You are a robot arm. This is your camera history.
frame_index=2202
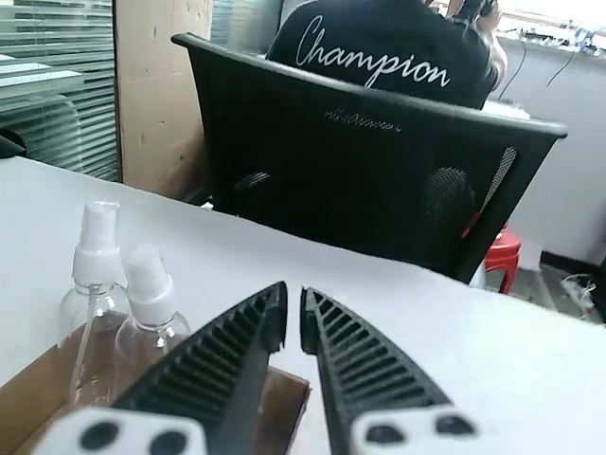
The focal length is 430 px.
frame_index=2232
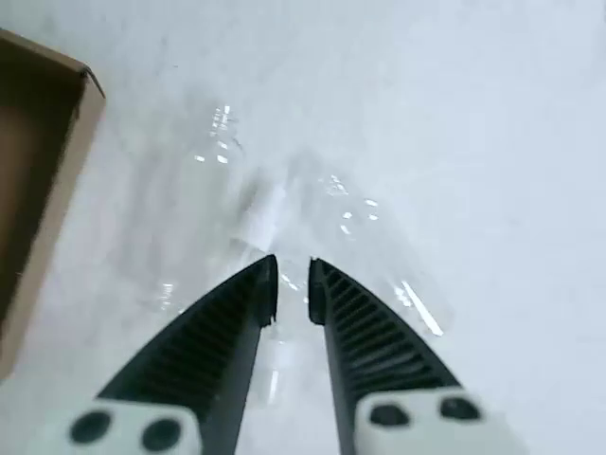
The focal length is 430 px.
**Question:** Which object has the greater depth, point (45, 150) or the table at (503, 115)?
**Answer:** The table at (503, 115)

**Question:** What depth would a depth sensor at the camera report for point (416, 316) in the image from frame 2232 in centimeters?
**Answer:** 27.7 centimetres

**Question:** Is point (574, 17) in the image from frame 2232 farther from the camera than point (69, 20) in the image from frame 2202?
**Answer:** No

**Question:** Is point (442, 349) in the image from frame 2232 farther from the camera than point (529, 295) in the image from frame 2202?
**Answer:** No

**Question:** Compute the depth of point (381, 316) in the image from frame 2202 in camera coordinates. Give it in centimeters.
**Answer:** 41.6 centimetres

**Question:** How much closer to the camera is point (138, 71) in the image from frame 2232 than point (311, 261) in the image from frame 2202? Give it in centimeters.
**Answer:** 23.9 centimetres

